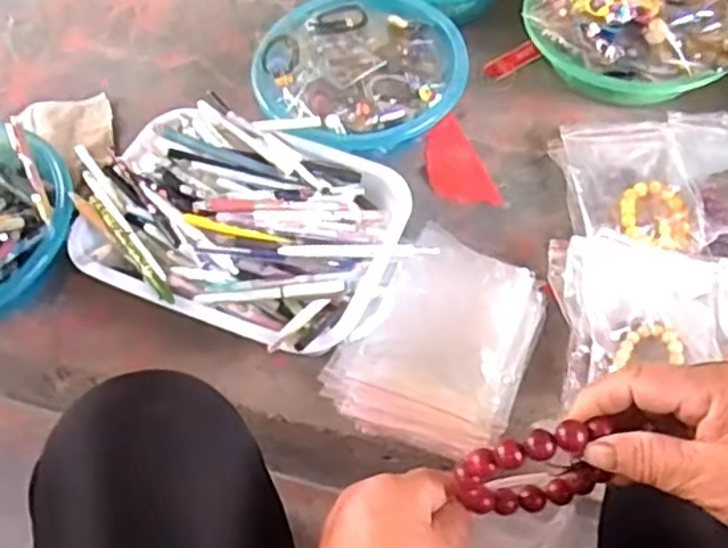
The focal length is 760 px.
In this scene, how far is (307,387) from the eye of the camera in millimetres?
702

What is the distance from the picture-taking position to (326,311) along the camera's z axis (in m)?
0.68

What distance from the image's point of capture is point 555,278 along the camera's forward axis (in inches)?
28.37

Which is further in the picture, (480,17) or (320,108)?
(480,17)

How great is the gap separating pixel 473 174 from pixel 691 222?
0.728ft

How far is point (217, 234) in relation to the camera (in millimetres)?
665

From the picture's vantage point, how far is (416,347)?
0.70 metres

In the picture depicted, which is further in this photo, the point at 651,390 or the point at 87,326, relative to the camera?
the point at 87,326

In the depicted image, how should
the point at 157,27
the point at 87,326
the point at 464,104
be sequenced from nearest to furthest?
the point at 87,326 → the point at 464,104 → the point at 157,27

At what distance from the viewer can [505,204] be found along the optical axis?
80.1cm

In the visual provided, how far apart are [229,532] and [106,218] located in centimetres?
40.7

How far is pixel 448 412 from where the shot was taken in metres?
0.65

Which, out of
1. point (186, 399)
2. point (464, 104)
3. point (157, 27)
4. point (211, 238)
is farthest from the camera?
point (157, 27)

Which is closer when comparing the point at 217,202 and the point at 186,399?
the point at 186,399

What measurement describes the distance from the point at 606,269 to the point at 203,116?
0.41 m

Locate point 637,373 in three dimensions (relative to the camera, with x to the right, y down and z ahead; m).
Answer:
(0.122, 0.044, 0.341)

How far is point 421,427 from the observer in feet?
2.11

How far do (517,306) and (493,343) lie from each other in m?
0.04

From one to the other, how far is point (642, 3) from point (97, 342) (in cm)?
65.1

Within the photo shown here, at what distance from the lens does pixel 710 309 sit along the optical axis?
0.69 meters

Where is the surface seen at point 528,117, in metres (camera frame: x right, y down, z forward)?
(0.187, -0.178, 0.871)

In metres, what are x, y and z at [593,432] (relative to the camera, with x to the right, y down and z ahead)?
(0.105, 0.073, 0.352)

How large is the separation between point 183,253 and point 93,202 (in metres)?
0.12
